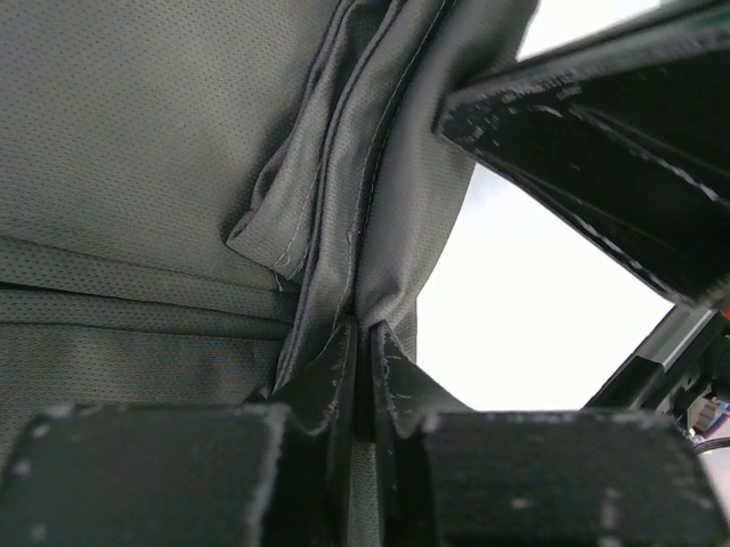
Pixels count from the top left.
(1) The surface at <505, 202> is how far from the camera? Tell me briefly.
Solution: Depth: 19.7 cm.
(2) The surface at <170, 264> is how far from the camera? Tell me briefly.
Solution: Depth: 12.0 cm.
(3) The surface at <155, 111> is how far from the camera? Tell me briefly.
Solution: Depth: 11.2 cm.
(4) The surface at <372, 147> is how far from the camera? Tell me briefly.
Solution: Depth: 14.1 cm.
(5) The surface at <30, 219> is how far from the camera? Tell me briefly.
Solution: Depth: 9.9 cm.
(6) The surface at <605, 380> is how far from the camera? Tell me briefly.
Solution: Depth: 29.1 cm.
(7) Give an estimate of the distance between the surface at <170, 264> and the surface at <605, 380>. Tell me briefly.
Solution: I get 27.9 cm.
